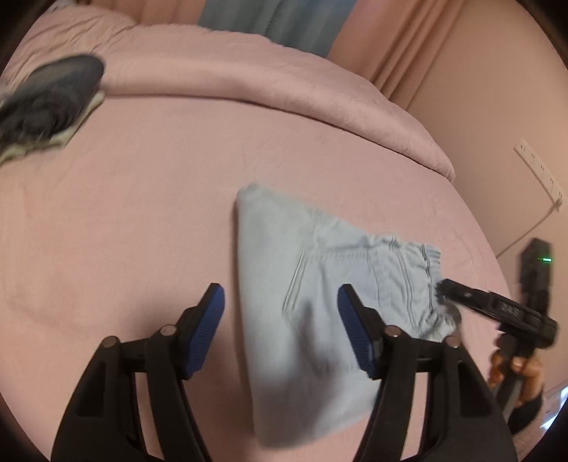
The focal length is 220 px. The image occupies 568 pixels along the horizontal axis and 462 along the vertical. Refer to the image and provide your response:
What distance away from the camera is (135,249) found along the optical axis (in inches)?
6.23

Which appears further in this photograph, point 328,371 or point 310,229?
point 310,229

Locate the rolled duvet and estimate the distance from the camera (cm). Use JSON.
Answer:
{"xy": [284, 82], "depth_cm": 39.0}

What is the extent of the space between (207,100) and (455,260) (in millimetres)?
615

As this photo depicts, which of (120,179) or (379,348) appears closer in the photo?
(379,348)

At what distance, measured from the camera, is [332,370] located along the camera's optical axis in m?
0.13

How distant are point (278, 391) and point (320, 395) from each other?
0.03m

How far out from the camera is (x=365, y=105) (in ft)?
1.60

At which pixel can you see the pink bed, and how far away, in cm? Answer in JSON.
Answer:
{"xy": [141, 198], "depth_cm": 19.1}

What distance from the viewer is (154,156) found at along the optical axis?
0.23 meters

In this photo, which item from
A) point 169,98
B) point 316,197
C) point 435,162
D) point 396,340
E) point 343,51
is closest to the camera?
point 396,340

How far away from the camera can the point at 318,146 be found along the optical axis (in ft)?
1.28

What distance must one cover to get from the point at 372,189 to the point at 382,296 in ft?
0.80

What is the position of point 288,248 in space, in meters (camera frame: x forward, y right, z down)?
(0.178, 0.004, 0.014)

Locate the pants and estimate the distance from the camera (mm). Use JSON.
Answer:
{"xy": [305, 305], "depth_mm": 154}

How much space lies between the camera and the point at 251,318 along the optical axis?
0.471ft

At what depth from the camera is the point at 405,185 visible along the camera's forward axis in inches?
17.65

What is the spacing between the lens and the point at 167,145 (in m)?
0.25

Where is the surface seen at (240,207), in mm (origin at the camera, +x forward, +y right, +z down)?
(198, -40, -22)

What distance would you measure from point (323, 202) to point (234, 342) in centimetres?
20.9
